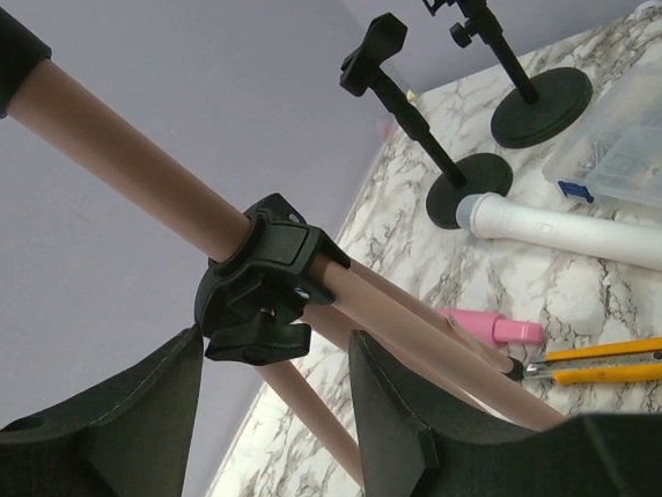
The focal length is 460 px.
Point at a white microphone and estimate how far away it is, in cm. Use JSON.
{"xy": [488, 214], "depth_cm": 47.0}
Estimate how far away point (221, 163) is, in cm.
63.1
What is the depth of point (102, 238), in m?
0.544
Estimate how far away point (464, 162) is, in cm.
57.9
